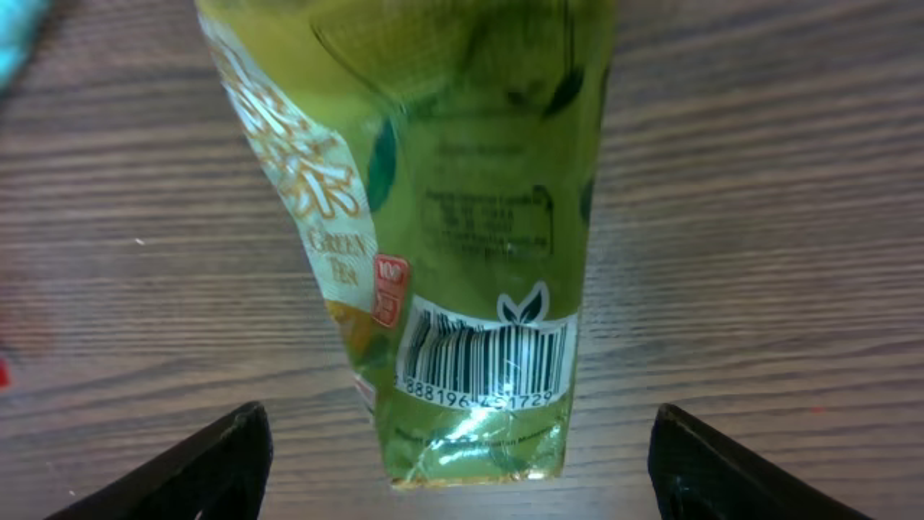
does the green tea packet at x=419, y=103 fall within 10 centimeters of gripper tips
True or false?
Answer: True
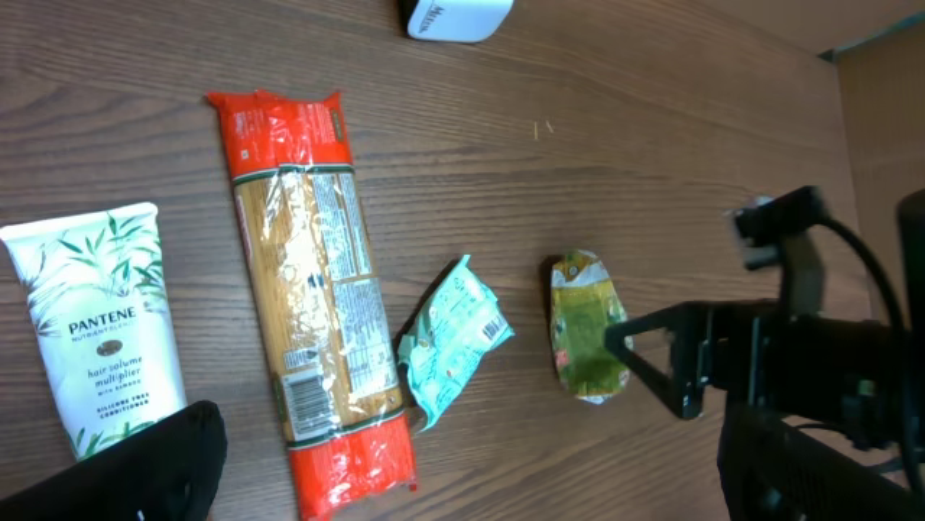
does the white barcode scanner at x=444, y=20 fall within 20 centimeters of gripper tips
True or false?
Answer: False
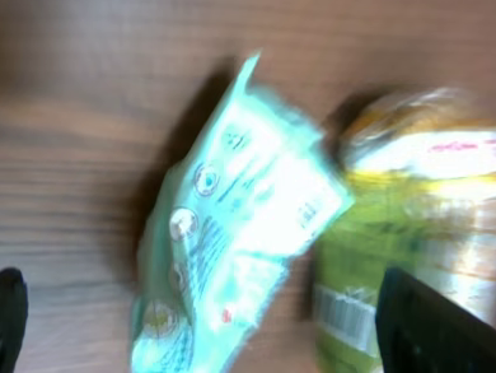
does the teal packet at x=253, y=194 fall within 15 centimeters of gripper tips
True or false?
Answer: True
